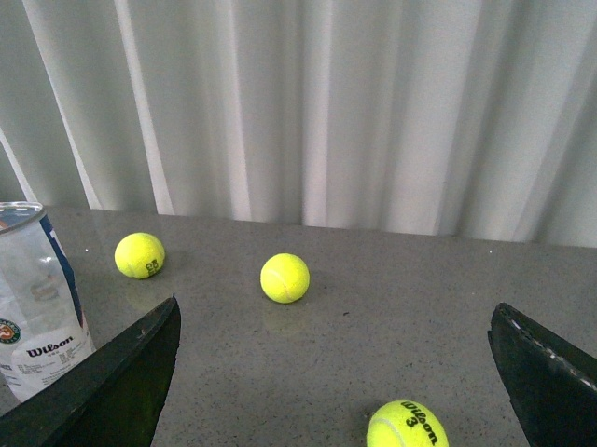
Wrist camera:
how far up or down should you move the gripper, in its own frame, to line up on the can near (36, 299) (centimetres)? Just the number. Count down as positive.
12.4
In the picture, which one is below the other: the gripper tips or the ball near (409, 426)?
the ball near (409, 426)
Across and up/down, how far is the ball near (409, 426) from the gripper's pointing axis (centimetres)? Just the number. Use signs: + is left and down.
(-8.1, 22.0)
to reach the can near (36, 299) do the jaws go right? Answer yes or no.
no
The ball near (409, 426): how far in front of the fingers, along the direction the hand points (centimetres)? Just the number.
10.3
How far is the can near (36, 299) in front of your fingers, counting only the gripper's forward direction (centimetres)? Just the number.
14.5
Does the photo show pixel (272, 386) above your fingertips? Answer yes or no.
no
